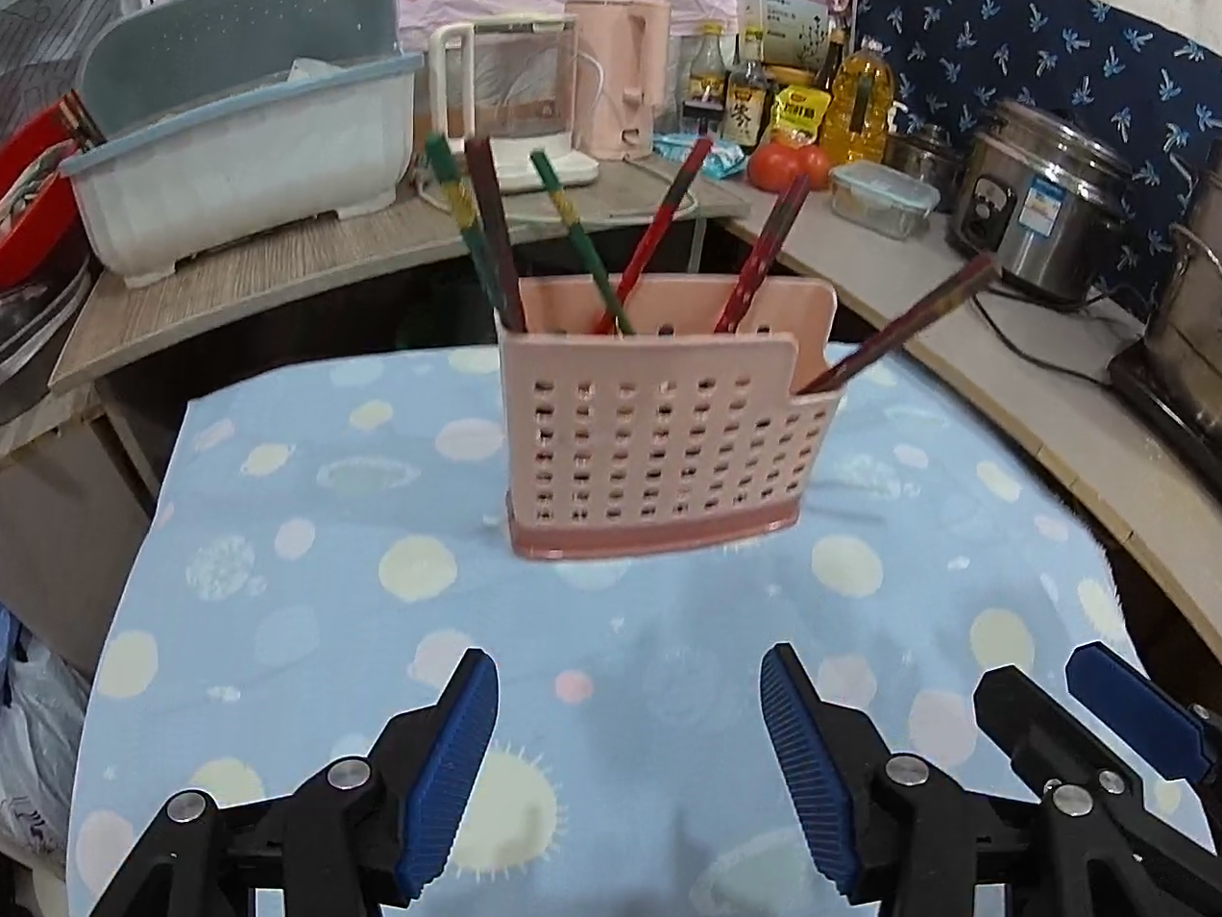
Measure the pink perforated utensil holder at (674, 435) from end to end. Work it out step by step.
Physical size ≈ 16.0 cm
Edges: (666, 274), (674, 550)
Size in the image = √((674 − 666)² + (550 − 274)²) = 276 px
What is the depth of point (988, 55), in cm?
69.6
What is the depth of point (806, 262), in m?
0.612
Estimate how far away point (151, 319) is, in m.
0.410
